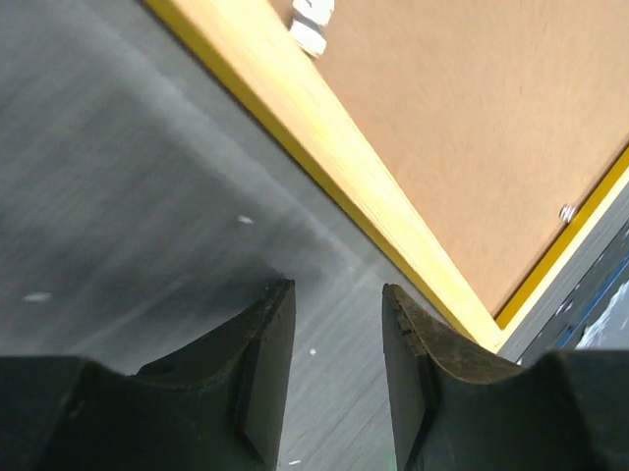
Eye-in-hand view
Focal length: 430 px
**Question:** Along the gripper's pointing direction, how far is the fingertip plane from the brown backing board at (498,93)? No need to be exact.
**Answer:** 7 centimetres.

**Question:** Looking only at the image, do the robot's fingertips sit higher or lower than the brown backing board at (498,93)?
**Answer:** Lower.

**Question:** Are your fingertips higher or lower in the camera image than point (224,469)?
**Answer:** Higher.

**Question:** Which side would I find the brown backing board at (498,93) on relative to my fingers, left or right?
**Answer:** Right.

